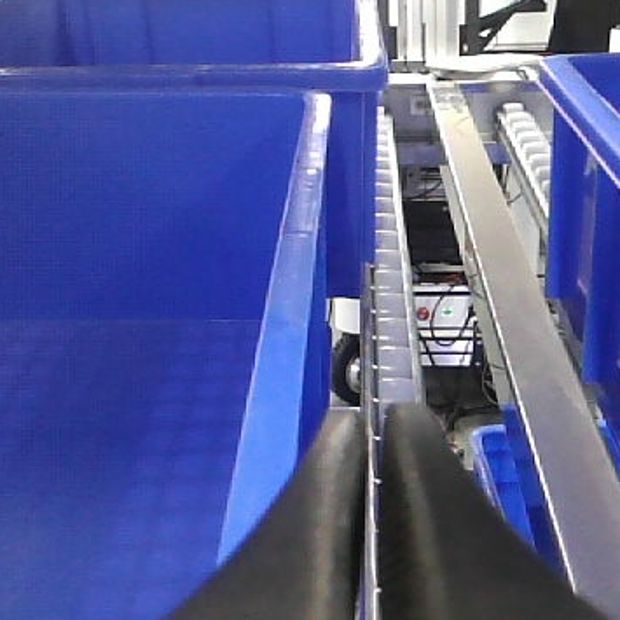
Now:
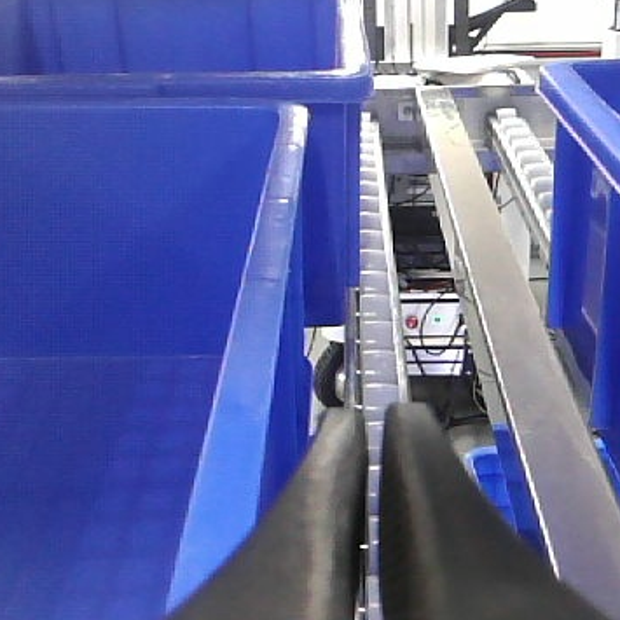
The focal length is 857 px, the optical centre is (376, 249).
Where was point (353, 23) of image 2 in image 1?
[369, 20]
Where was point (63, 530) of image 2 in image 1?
[117, 461]
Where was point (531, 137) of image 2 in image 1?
[536, 129]
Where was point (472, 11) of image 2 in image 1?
[483, 11]
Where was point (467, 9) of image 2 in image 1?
[478, 9]
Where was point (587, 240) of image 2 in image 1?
[581, 215]
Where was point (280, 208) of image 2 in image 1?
[309, 178]
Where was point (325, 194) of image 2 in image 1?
[345, 175]
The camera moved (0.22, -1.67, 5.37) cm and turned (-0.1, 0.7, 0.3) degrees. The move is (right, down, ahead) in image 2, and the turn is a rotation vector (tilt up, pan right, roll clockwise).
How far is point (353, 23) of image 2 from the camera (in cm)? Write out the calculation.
In image 1: (369, 20)
Lens distortion: small
Corrected for the turn = (369, 20) rotated by (0.1, -0.7, -0.3) degrees = (357, 18)
Disparity in y = 18 − 23 = -5 px, too small to triangulate
Estimated depth ≈ 66.2 cm
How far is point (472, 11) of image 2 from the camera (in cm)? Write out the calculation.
In image 1: (483, 11)
Lens distortion: small
Corrected for the turn = (483, 11) rotated by (0.1, -0.7, -0.3) degrees = (471, 9)
Disparity in y = 9 − 11 = -2 px, too small to triangulate
Estimated depth ≈ 228.8 cm
